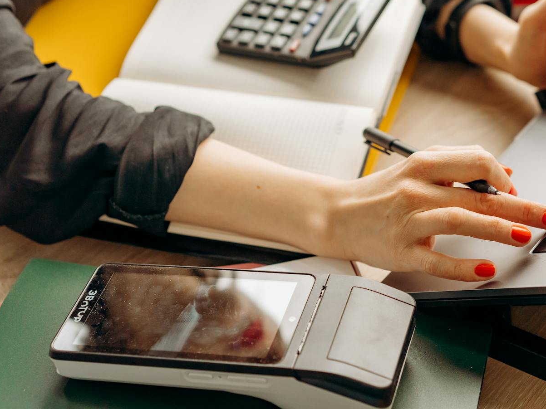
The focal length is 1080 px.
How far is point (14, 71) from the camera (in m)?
0.764
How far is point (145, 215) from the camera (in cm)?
75.5
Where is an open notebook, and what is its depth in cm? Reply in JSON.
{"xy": [262, 88], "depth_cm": 83.6}
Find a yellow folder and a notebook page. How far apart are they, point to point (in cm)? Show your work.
Yellow folder: at (113, 29), depth ≈ 91.2 cm
Notebook page: at (209, 67), depth ≈ 85.2 cm
Difference in the image plane ≈ 9.6 cm
Depth difference = 91.2 − 85.2 = 6.0 cm
Distance = √(difference in the image plane² + depth difference²) = √(9.6² + 6.0²) = 11.3 cm
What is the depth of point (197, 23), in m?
0.885
